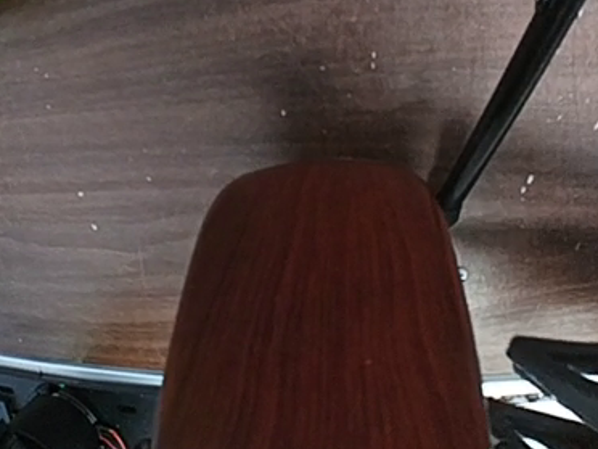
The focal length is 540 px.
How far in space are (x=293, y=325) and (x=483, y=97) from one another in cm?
22.2

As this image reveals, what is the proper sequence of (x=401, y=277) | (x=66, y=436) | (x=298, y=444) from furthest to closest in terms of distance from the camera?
(x=66, y=436) > (x=401, y=277) > (x=298, y=444)

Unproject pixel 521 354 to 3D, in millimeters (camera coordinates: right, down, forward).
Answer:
(81, 49, 184)

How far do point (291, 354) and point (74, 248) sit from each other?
11.31 inches

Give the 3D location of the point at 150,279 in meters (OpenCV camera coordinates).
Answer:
(-0.094, 0.035, 0.335)

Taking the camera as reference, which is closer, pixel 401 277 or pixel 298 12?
pixel 401 277

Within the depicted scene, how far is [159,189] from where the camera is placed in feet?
1.044

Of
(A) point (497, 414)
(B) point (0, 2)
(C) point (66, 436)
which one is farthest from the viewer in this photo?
(C) point (66, 436)

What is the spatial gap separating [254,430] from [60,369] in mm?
344

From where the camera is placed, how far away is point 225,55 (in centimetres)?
29.1

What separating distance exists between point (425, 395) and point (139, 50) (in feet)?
0.902

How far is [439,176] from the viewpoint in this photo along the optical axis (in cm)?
29.1

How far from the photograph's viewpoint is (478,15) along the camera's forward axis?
0.265m

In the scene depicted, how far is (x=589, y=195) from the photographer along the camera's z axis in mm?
280

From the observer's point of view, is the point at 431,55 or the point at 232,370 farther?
the point at 431,55

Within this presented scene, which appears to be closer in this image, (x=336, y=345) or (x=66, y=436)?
(x=336, y=345)

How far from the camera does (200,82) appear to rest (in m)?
0.298

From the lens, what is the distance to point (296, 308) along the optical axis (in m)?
0.102

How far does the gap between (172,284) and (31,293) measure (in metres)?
0.115

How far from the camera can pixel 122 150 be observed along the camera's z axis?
31.5cm

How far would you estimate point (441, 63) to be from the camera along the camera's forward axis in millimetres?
275

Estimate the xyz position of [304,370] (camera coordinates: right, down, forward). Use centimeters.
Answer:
(0.1, 2.5, 8.9)

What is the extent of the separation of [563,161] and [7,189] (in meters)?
0.354
